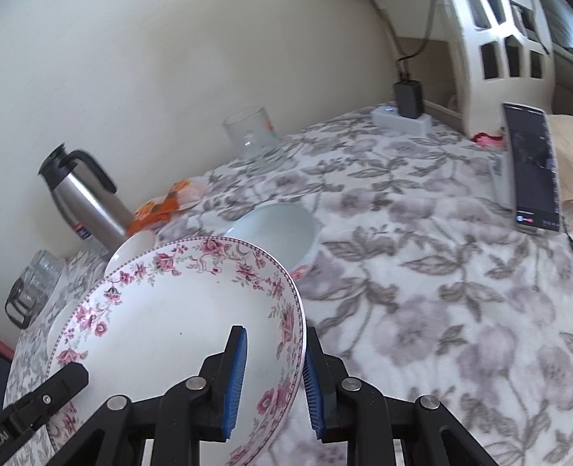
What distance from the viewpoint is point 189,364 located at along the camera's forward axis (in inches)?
5.49

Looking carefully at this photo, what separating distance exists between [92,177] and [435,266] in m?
0.602

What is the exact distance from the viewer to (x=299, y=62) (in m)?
0.516

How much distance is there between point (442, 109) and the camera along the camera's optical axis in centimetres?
45.0

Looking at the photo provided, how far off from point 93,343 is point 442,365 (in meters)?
0.279

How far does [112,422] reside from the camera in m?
0.047

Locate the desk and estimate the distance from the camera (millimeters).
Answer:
(436,288), 220 millimeters

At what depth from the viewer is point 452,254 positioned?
236 mm

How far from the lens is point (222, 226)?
40.5 centimetres

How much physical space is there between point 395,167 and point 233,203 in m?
0.270

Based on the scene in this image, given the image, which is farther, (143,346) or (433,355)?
(433,355)

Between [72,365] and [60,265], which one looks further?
[60,265]

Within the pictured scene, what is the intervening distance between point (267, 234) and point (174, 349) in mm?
185

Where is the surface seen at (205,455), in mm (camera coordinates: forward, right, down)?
(98, -42, 117)

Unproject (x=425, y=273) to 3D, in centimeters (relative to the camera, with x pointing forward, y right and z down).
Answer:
(23.5, 14.0, 3.6)

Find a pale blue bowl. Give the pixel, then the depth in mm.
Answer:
(277, 230), 307 mm

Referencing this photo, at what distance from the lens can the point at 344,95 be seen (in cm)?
57.9

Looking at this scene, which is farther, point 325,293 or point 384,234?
point 384,234

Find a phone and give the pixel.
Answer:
(532, 167)

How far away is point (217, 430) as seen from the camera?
0.057 metres
